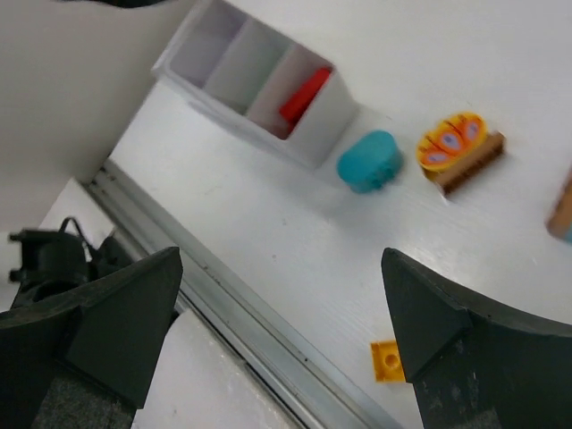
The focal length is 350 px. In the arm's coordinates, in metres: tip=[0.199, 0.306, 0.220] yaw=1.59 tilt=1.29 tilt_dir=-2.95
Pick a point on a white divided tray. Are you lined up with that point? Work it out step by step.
White divided tray: at (237, 69)
Spot straight below the gripper: (401, 306)
Gap right in the image ≈ -0.120 m
Gap up in the image ≈ 0.239 m
Image right, in the arm's axes = (cos(yaw), sin(yaw)) = (cos(1.59), sin(1.59)) = (-0.019, 1.000)
Image up, in the arm's axes = (-sin(yaw), cos(yaw)) = (-1.000, -0.019)
Move = gap right · image right + gap up · image up = -0.120 · (-0.019, 1.000) + 0.239 · (-1.000, -0.019) = (-0.237, -0.125) m
Goal = tip + move = (0.199, 0.306) + (-0.237, -0.125) = (-0.038, 0.181) m
Distance to move = √((-0.237)² + (-0.125)²) = 0.268 m
Lined up (within 0.02 m)? 0.268 ≥ 0.02, so no
